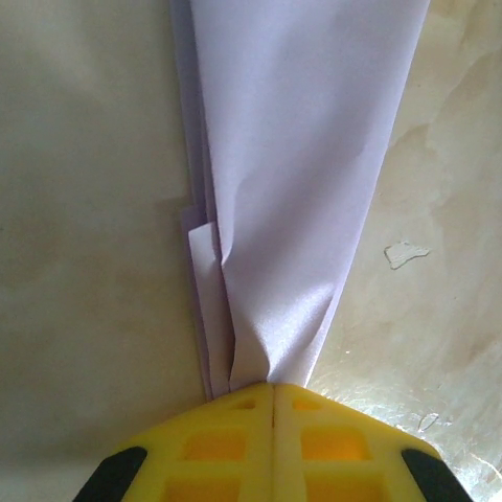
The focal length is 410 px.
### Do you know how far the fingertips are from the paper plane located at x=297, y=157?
The fingertips are 5.6 centimeters from the paper plane located at x=297, y=157.

